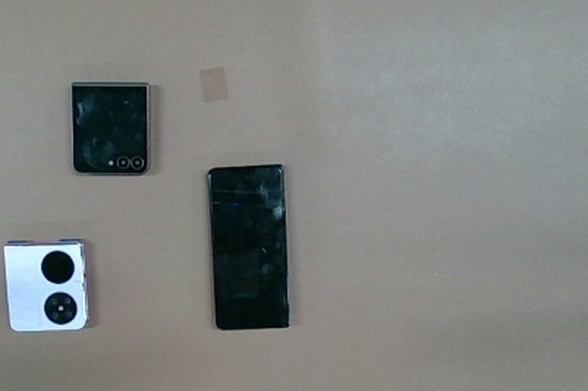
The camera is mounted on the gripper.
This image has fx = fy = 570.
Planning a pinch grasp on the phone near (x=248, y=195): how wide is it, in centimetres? Around 7.2cm
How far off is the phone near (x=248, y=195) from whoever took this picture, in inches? Around 21.3in
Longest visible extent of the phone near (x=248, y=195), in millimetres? Around 156mm
